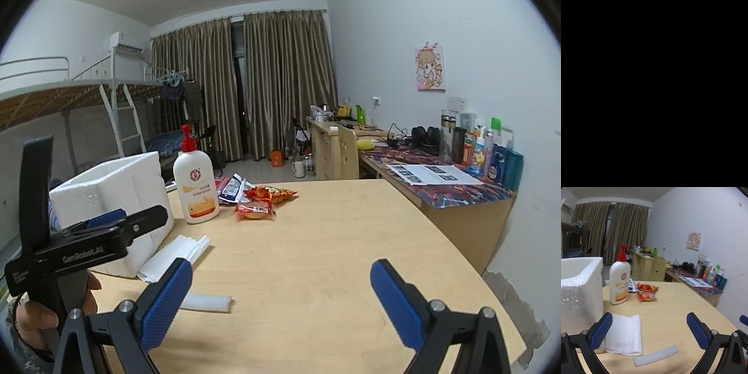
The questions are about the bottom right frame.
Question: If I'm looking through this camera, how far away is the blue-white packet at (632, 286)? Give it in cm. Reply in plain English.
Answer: The camera sees the blue-white packet at (632, 286) at a depth of 38.0 cm.

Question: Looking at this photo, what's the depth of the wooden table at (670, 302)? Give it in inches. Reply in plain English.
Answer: Seen from the camera, the wooden table at (670, 302) lies at a depth of 14.5 in.

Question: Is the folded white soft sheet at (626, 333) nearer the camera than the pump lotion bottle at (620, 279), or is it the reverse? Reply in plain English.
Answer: Of the folded white soft sheet at (626, 333) and the pump lotion bottle at (620, 279), the camera is closer to the folded white soft sheet.

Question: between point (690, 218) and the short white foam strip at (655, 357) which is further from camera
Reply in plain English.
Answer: When point (690, 218) and the short white foam strip at (655, 357) are compared by camera distance, the farther is point (690, 218).

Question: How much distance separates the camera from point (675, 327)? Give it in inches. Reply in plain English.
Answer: Relative to the camera, point (675, 327) sits at a depth of 9.3 in.

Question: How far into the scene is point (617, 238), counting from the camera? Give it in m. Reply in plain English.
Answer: From the lens, point (617, 238) is about 2.808 m away.

